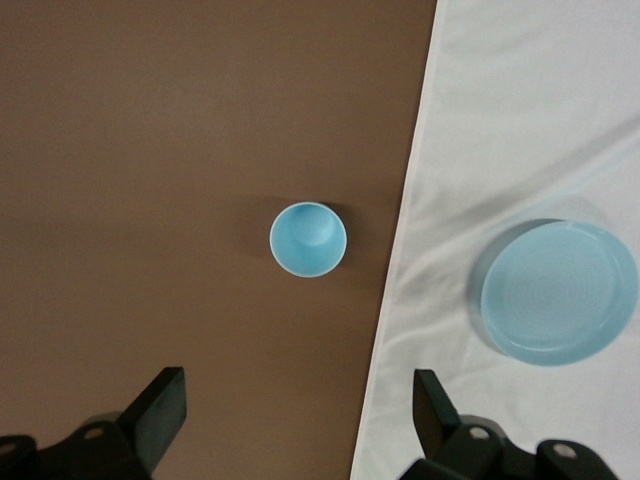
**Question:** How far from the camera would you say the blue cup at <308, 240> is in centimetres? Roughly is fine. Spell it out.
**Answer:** forty-seven centimetres

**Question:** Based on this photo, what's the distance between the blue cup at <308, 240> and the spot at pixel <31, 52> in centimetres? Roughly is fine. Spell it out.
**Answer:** thirty-eight centimetres

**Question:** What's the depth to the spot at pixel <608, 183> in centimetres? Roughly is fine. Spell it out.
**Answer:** forty-five centimetres

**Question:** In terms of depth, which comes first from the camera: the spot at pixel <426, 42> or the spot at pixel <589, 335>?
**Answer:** the spot at pixel <426, 42>

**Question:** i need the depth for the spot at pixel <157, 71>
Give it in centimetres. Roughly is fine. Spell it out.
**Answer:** forty-three centimetres

